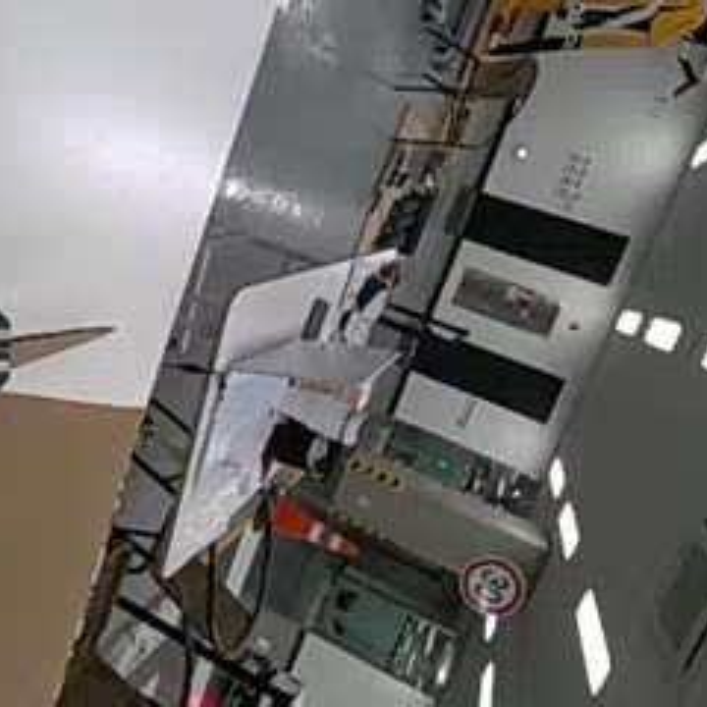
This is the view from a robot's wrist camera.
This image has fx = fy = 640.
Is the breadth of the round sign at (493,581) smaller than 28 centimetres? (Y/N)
N.
